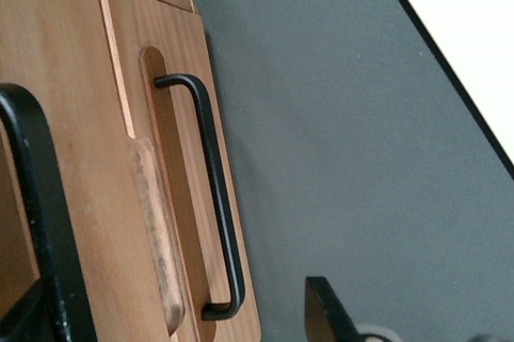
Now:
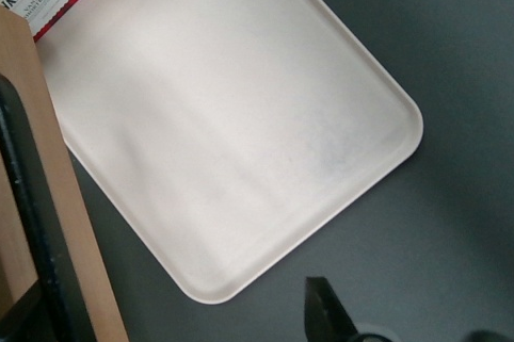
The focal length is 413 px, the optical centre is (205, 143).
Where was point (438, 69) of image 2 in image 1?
out of view
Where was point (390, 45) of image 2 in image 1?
out of view
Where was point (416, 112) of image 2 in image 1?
out of view
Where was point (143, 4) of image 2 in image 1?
out of view
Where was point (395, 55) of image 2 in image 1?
out of view
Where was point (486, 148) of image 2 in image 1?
out of view
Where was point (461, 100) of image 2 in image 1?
out of view
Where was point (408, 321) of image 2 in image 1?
out of view
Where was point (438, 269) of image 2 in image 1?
out of view
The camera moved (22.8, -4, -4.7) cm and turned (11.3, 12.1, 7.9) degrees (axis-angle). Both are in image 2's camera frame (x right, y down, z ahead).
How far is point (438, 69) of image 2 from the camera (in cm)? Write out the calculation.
In image 1: out of view, so can't triangulate
Depth by eye ≈ 36.0 cm
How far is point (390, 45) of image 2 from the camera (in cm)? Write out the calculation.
In image 1: out of view, so can't triangulate
Depth by eye ≈ 36.6 cm
